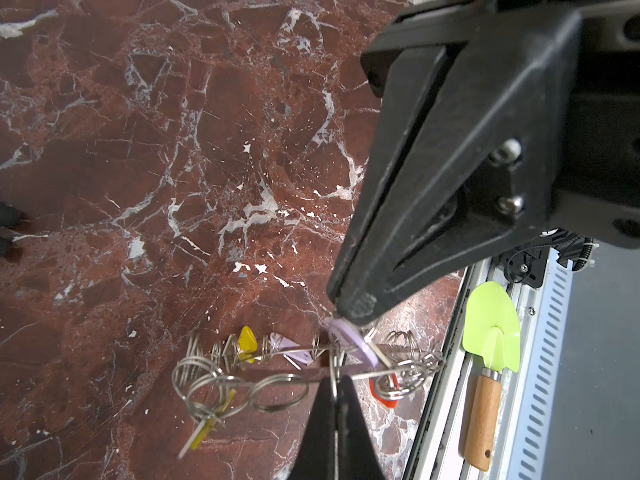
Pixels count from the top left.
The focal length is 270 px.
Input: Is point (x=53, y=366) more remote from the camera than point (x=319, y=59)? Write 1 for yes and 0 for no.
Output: 0
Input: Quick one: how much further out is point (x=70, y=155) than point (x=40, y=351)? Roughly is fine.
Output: Depth difference is 5 cm.
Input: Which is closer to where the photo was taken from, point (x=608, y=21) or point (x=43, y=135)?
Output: The nearer one is point (x=608, y=21).
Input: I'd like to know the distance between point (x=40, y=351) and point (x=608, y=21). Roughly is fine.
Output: Around 39 cm, point to point.
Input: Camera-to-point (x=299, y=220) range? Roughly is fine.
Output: Somewhere near 32 cm.
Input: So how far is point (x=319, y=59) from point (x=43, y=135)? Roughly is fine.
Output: About 34 cm apart.
